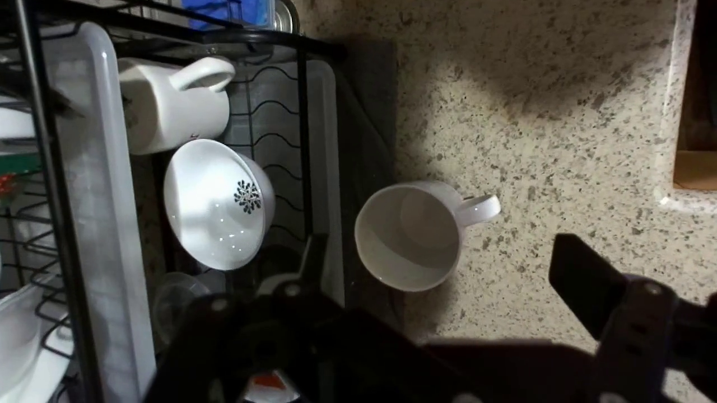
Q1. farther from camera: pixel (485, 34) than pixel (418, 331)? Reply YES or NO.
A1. NO

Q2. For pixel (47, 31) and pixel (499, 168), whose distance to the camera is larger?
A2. pixel (499, 168)

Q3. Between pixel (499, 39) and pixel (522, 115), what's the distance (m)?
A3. 0.079 m

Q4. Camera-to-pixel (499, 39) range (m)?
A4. 0.408 m

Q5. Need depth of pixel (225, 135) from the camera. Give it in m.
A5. 0.506 m

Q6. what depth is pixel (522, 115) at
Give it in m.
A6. 0.413 m

